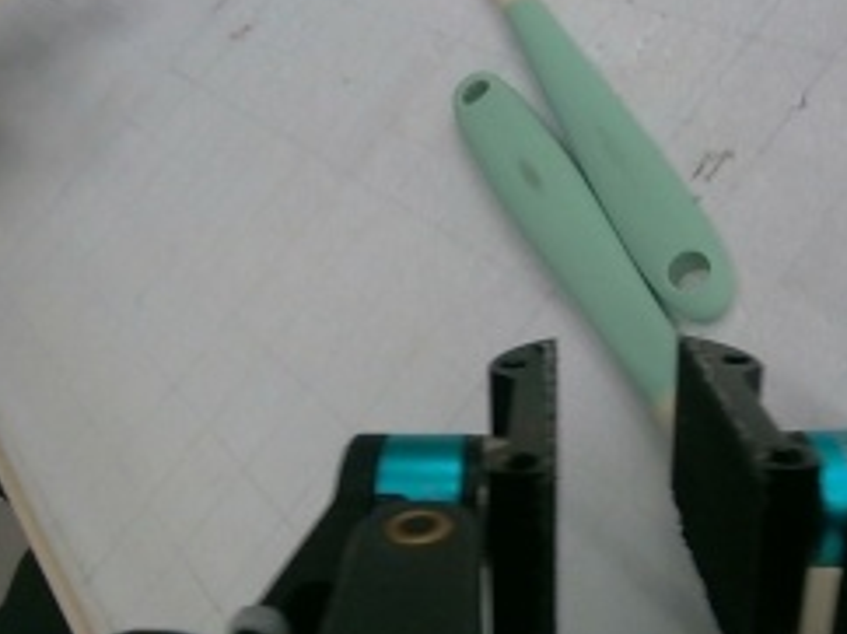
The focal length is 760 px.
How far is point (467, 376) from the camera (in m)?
0.158
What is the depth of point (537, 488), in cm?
7.2
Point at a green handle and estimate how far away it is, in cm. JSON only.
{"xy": [537, 180], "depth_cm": 16.5}
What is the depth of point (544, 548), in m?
0.074
